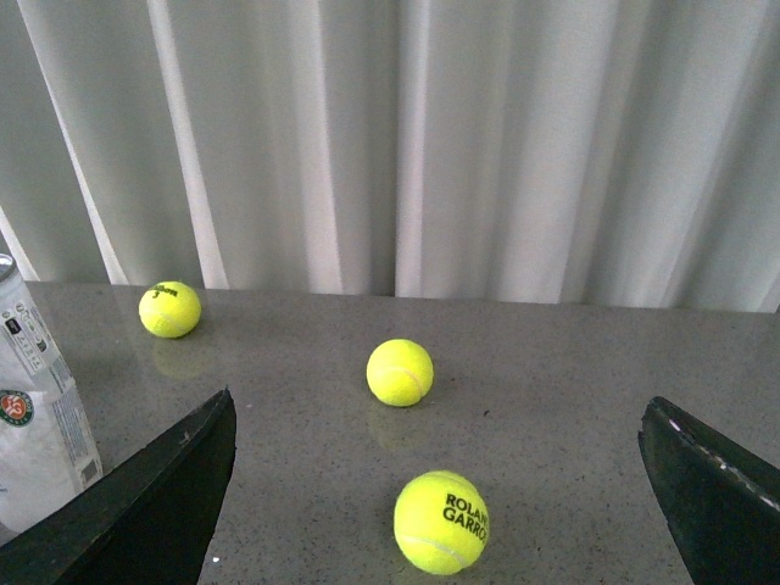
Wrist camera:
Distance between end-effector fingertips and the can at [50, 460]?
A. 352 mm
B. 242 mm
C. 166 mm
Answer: A
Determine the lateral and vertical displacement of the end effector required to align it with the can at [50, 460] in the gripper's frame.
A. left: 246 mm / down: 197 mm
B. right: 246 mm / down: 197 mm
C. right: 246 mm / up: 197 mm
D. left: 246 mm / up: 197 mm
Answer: A
